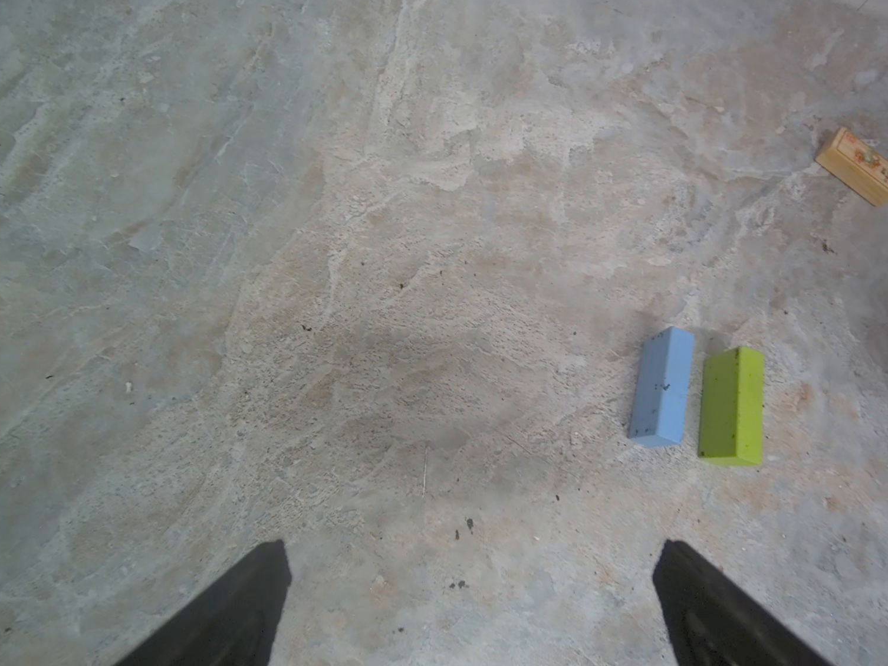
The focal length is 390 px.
In this wrist-cam shot, is the light blue rectangular wooden block located at (663, 386) on the left or the right side of the fingers?

Right.

Which side of the fingers is the lime green rectangular wooden block located at (730, 407) on, and how far over?

Right by 0.148 m.

How far does the hand need to go straight ahead to be even with the light blue rectangular wooden block located at (663, 386)?

~0.119 m.

